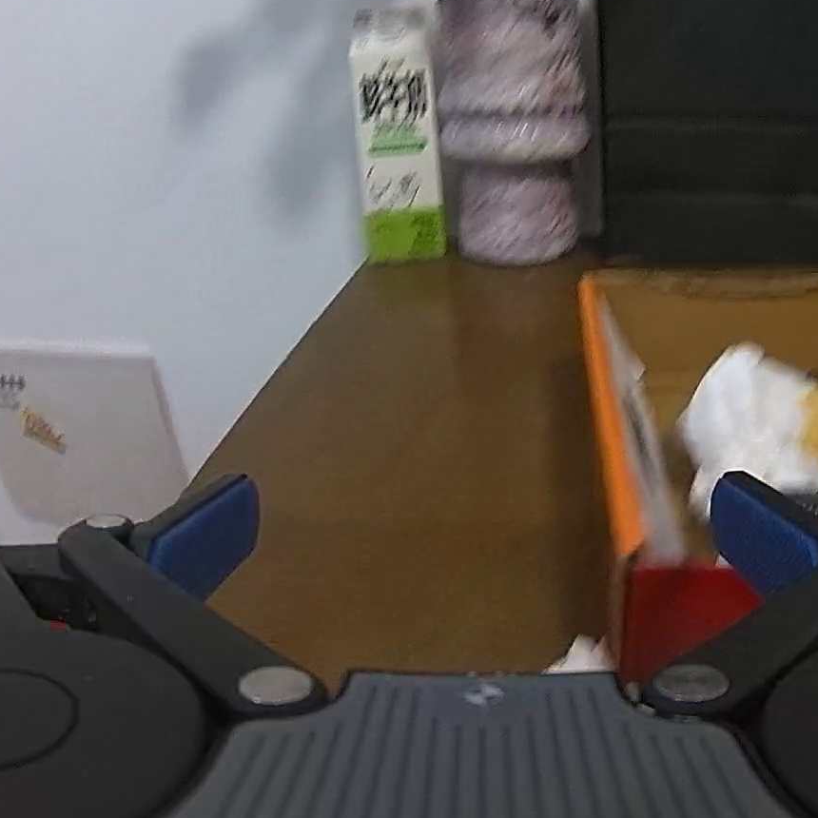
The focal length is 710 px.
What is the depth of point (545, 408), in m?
0.399
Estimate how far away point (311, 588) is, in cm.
27.1
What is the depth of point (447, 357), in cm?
47.2
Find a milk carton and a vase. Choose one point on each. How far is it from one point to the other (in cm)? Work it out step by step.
Milk carton: pixel (388, 46), depth: about 60.1 cm
Vase: pixel (504, 54), depth: about 56.2 cm
Gap across the image: about 10.5 cm
Depth gap = 60.1 - 56.2 = 3.9 cm
Straight-line distance = sqrt(gap across the image^2 + depth gap^2) = sqrt(10.5^2 + 3.9^2) = 11.2 cm
